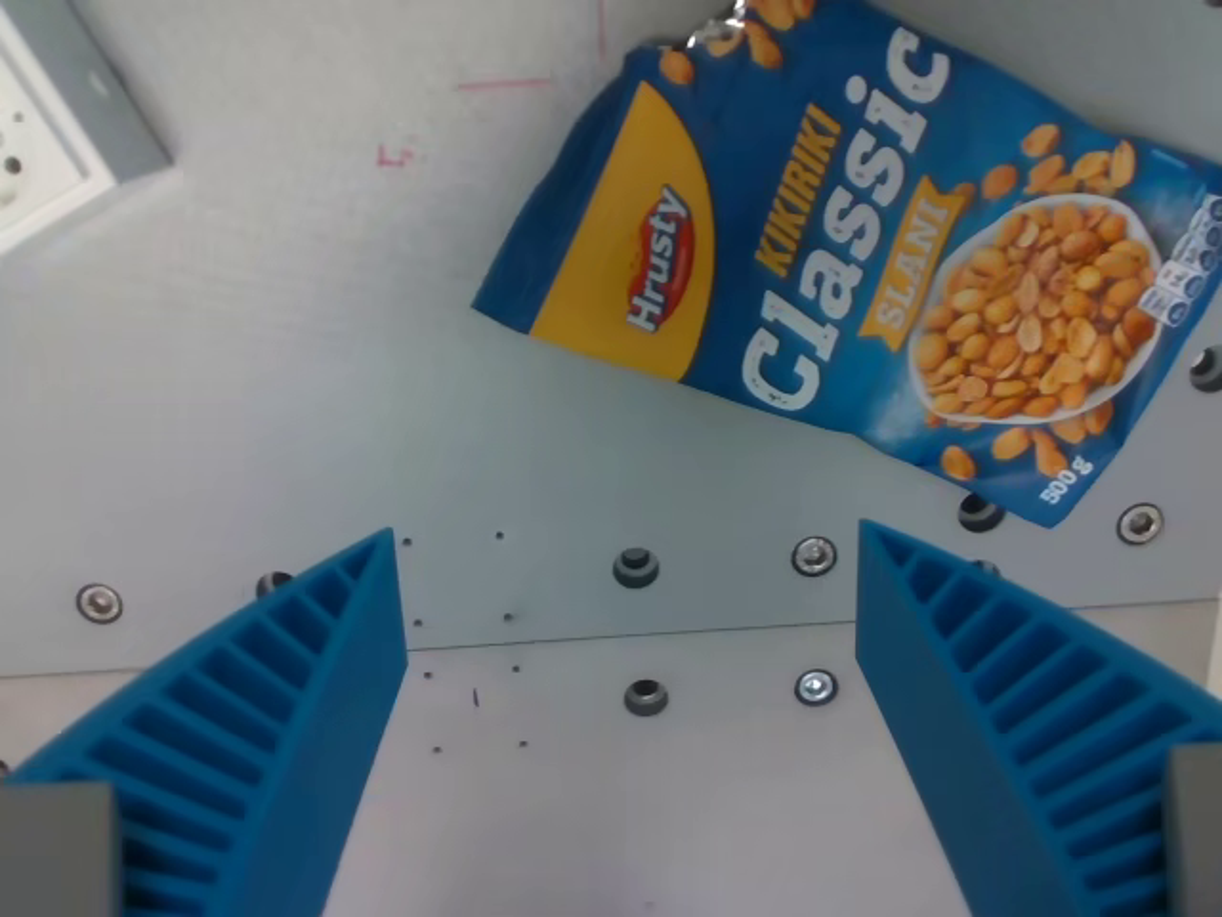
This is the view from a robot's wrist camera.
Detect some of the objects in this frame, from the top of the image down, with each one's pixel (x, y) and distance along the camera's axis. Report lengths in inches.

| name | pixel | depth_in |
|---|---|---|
| white power socket | [69, 134] | 13.6 |
| blue peanut bag | [837, 214] | 14.4 |

